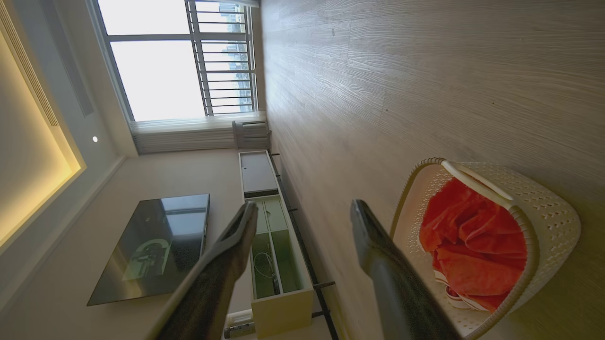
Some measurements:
(1) Tell me the distance between pixel (413, 14) and pixel (288, 231). (in feet) Return JSON.
Solution: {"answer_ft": 5.0}
(2) Tell me the distance between pixel (45, 200) and pixel (139, 44). (in feet) Return JSON.
Solution: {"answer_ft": 7.3}
(3) Tell me the distance between pixel (197, 167) and pixel (259, 16). (in feet) Return JSON.
Solution: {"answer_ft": 7.4}
